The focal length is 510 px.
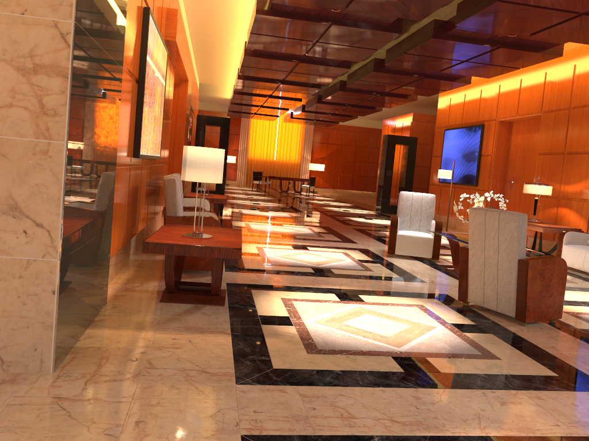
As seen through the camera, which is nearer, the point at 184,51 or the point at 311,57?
the point at 184,51

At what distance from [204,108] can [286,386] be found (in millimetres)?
24782

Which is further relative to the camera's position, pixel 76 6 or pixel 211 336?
pixel 211 336

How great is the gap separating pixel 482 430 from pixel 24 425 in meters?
2.05

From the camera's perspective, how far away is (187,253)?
3762 mm

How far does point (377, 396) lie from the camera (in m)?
2.71

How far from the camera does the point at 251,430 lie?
7.36 ft

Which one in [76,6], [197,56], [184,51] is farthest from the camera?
[197,56]

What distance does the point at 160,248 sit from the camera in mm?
3739

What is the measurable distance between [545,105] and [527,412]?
27.6ft

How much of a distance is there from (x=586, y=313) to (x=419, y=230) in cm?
297

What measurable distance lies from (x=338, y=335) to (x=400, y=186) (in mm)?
13384

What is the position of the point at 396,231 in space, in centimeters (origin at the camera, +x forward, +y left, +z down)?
(742, -149, 46)

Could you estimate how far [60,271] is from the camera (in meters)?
2.61

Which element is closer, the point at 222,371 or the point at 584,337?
the point at 222,371

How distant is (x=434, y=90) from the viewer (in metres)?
11.9

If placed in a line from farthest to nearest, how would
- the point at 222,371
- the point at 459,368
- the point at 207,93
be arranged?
the point at 207,93, the point at 459,368, the point at 222,371

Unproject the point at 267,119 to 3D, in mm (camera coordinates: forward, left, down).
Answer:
(23038, 1209, -3667)

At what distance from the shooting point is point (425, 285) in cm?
569

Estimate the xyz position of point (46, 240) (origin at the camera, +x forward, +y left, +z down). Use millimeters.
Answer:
(2577, 1255, 203)

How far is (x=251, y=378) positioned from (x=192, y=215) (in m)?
3.18

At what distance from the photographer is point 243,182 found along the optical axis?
87.8 feet

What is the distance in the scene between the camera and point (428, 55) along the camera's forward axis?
865cm
